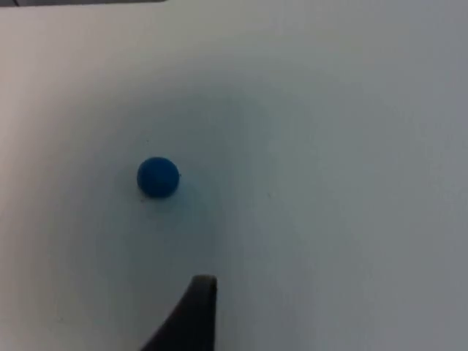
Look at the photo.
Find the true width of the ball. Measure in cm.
4 cm or so.
